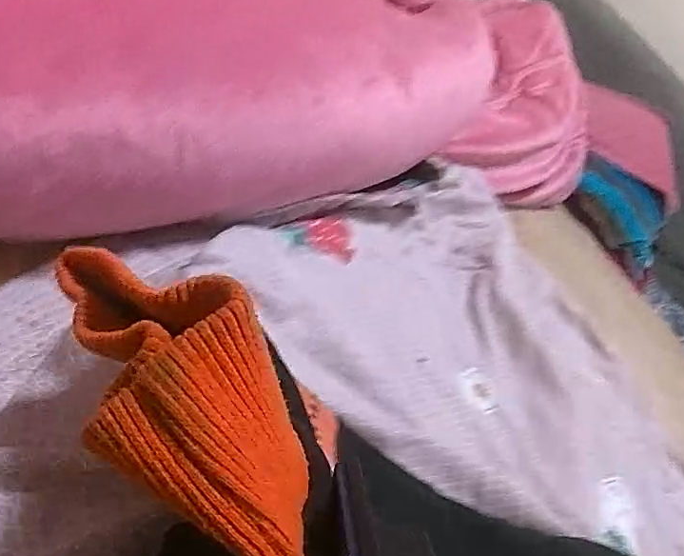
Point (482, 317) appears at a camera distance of 46.7 cm.
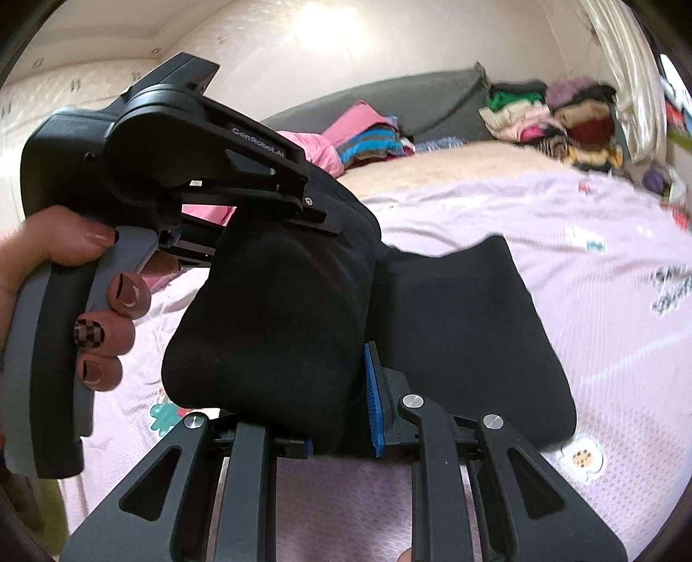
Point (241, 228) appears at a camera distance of 10.6 cm.
